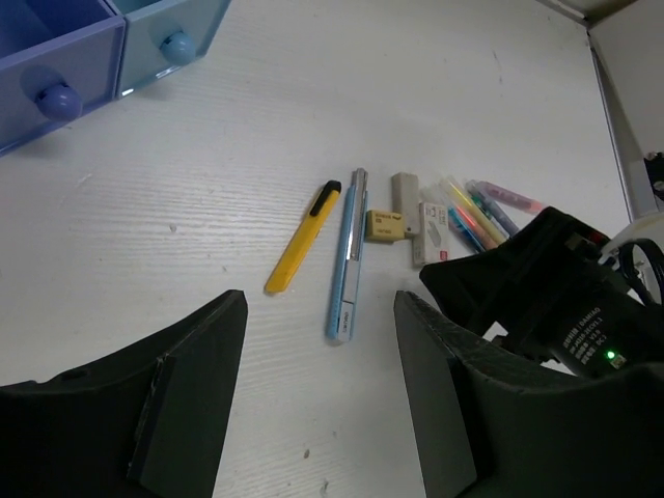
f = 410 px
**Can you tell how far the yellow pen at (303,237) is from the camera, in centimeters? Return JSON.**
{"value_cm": 29.1}

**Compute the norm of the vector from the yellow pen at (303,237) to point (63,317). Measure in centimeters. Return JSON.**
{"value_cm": 15.2}

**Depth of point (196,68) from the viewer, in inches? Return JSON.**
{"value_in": 11.1}

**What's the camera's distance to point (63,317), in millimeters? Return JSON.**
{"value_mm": 216}

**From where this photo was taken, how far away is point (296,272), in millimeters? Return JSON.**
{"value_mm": 293}

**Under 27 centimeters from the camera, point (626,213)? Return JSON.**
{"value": false}

